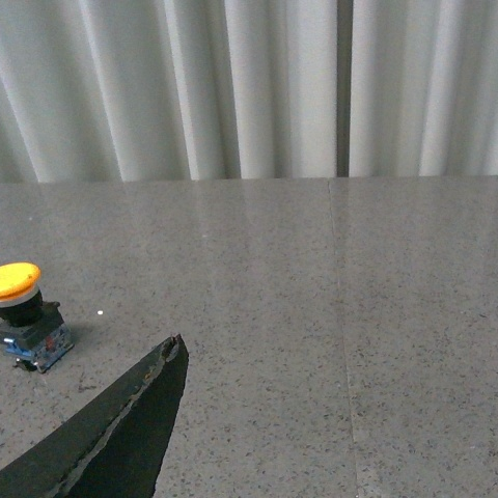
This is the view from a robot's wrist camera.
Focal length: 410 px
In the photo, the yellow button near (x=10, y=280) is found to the left of the gripper.
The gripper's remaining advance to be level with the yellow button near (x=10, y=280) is 15.6 centimeters.
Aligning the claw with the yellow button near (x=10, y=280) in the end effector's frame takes 21.0 centimeters left and 8.6 centimeters down.
